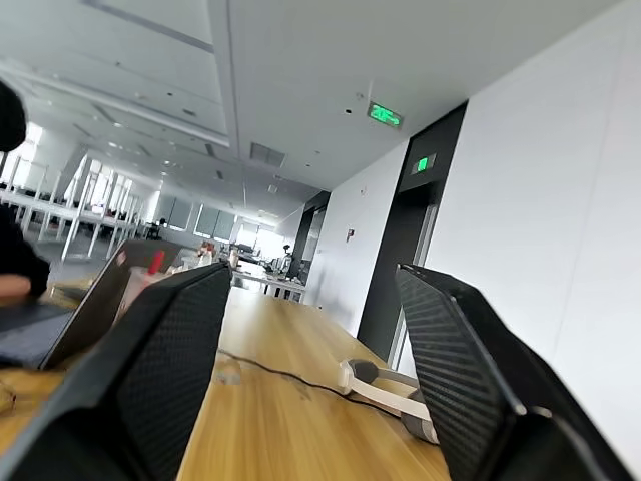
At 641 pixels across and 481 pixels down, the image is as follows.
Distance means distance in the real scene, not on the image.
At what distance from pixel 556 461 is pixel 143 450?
69 millimetres

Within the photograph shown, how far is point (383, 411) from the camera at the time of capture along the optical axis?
65.6 centimetres

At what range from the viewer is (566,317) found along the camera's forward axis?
1081 mm

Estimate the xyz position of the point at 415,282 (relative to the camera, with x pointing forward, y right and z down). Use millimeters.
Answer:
(85, 26, 7)

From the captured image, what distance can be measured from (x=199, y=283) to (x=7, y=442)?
1.372 feet

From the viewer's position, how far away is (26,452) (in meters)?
0.039

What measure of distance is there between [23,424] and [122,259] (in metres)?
0.242

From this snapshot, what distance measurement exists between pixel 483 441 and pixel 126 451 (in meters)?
0.063

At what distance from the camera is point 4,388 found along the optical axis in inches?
15.23

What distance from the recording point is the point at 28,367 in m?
0.450

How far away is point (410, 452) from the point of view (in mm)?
520

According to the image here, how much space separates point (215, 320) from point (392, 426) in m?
0.621

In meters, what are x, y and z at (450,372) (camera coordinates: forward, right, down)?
(0.067, 0.028, 0.025)

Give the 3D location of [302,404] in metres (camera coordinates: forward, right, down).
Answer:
(0.592, -0.040, 0.287)

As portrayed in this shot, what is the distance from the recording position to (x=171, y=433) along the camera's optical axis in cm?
6.5

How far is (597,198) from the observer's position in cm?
109.3

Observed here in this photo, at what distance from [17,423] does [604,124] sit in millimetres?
1759

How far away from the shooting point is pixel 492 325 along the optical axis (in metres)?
0.062
